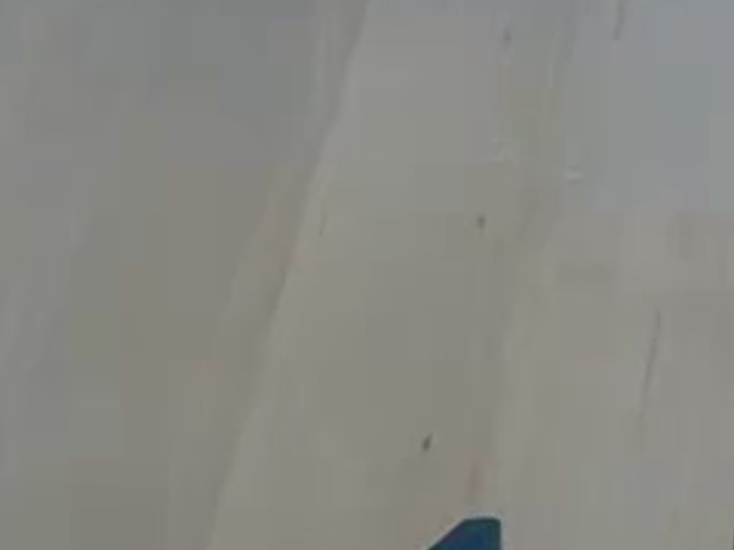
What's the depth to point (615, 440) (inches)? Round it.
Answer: The depth is 7 inches.
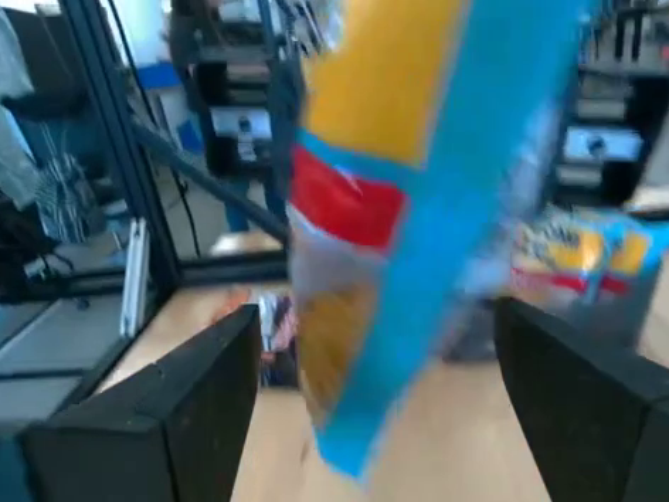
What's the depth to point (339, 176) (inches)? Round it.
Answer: The depth is 3 inches.
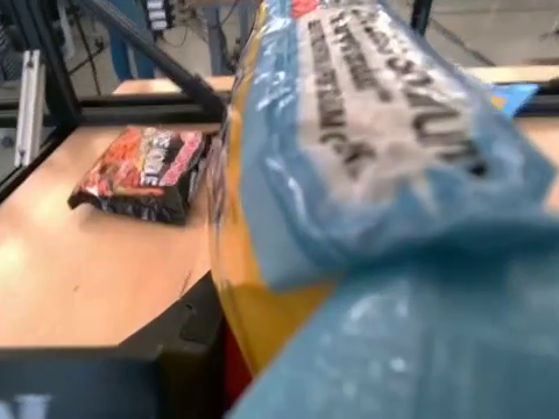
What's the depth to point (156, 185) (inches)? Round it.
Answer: The depth is 14 inches.
